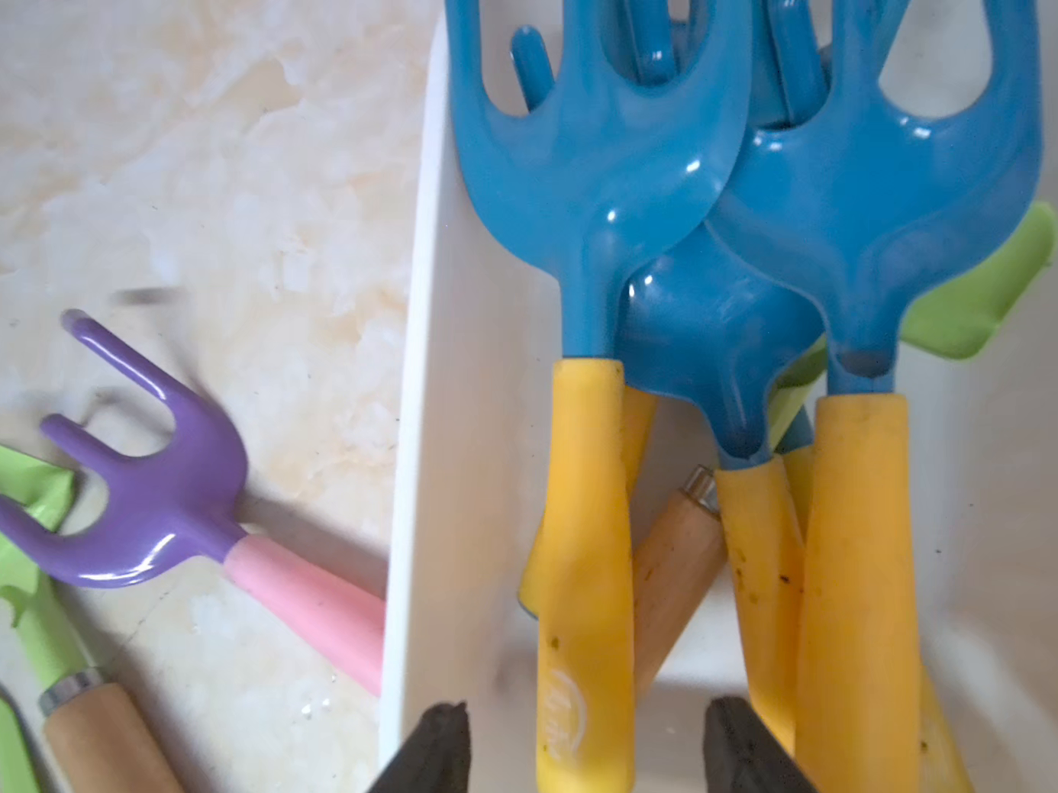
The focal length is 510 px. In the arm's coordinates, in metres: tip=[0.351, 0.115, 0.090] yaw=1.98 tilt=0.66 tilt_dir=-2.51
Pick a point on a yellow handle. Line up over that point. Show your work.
Yellow handle: pixel (584, 653)
Going straight down, the gripper lands at: (599, 705)
Error right in the picture ≈ -0.003 m
Error up in the picture ≈ 0.011 m
Picture right, in the arm's axes = (cos(yaw), sin(yaw)) = (cos(1.98), sin(1.98)) = (-0.398, 0.917)
Picture up, in the arm's axes = (-sin(yaw), cos(yaw)) = (-0.917, -0.398)
Move = error right * picture right + error up * picture up = -0.003 * (-0.398, 0.917) + 0.011 * (-0.917, -0.398) = (-0.009, -0.007) m
New position = tip + move = (0.351, 0.115) + (-0.009, -0.007) = (0.342, 0.108) m
Length of the move = sqrt((-0.009)^2 + (-0.007)^2) = 0.011 m
Lined up already (within 0.02 m)? 0.011 < 0.02, so yes
